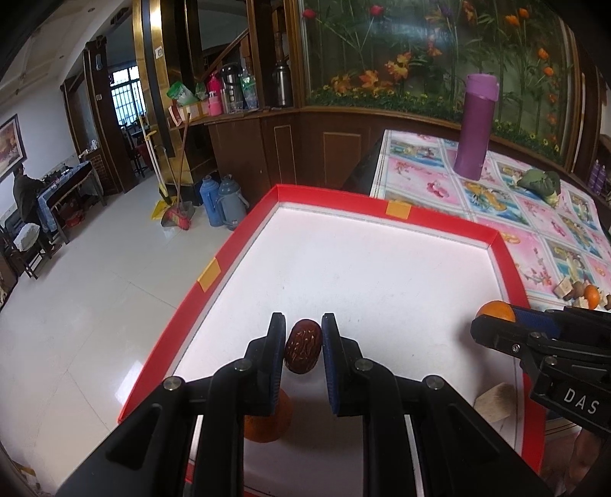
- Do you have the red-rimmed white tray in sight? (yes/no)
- yes
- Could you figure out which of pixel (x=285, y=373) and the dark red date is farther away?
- pixel (x=285, y=373)
